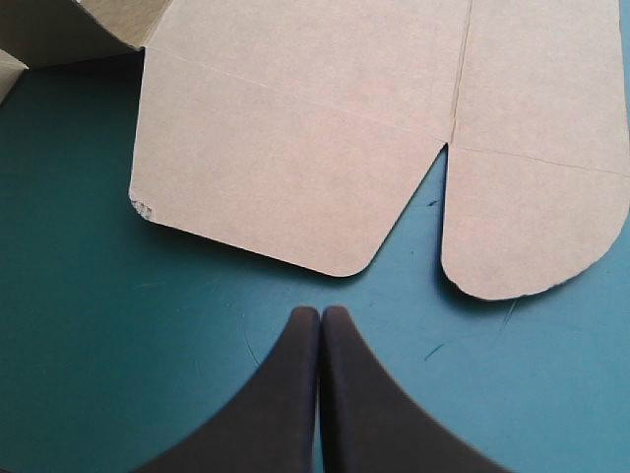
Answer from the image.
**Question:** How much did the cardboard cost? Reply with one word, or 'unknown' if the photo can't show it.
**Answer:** Unknown

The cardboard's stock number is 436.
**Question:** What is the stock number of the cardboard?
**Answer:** It is 436.

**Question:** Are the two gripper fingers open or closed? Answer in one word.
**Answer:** Closed

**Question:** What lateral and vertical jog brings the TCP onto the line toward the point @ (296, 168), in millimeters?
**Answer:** left by 11 mm, up by 1 mm

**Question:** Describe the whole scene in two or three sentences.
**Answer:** Pieces of plain brown cardboard with creases and rounded corners extend in from the top of the view over a teal surface. A dark gripper with two tapering fingers points up from the bottom edge. The left side of the surface is in deeper shadow than the right.

